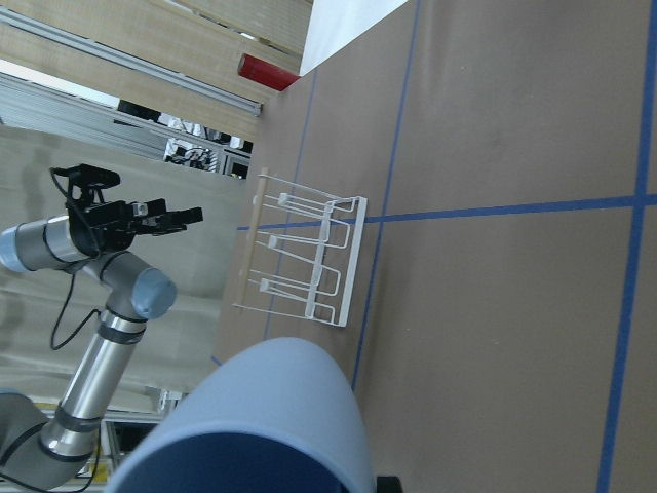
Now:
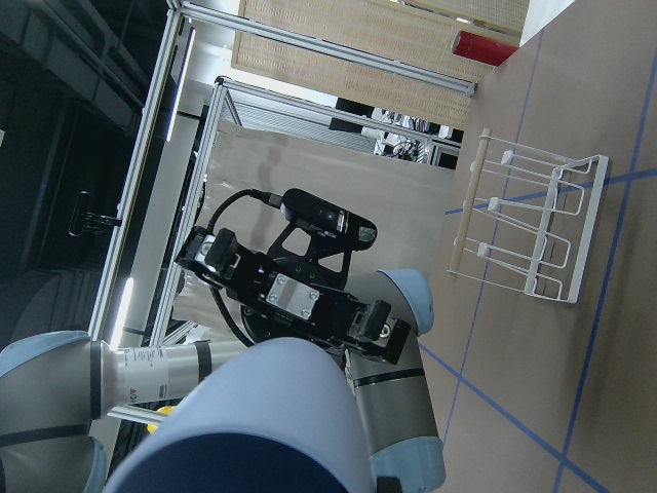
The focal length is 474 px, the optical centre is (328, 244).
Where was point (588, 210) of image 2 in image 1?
[353, 244]
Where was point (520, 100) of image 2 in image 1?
[300, 129]
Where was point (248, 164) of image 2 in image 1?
[8, 169]
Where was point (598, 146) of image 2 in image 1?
[360, 186]
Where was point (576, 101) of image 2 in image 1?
[343, 141]
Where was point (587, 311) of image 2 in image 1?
[354, 334]
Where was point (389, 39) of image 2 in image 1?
[175, 45]
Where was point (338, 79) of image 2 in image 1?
[118, 80]
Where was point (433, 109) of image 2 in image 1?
[223, 120]
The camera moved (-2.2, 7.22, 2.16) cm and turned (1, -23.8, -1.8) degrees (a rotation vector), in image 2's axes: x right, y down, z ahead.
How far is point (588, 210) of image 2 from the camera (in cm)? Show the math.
Same point in image 1: (353, 244)
Lens distortion: small
Without the rotation = (353, 244) rotated by (-1, 23.8, 1.8) degrees = (567, 257)
Disparity in y = 257 − 210 = 47 px
Pixels from centre = 257 − 244 = 13 px
Depth = (focal length × move down − pixels from centre × move ahead) ÷ disparity = (474 × 7.22 − 13 × 2.16) ÷ 47 = (3422.28 − 28.08) ÷ 47 = 3394.2 ÷ 47 = 72.2 cm
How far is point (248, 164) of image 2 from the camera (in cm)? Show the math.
Same point in image 1: (8, 169)
Lens distortion: small
Without the rotation = (8, 169) rotated by (-1, 23.8, 1.8) degrees = (245, 183)
Disparity in y = 183 − 164 = 19 px
Pixels from centre = 183 − 244 = -61 px
Depth = (focal length × move down − pixels from centre × move ahead) ÷ disparity = (474 × 7.22 − (-61) × 2.16) ÷ 19 = (3422.28 − (-131.76)) ÷ 19 = 3554.04 ÷ 19 = 187.1 cm
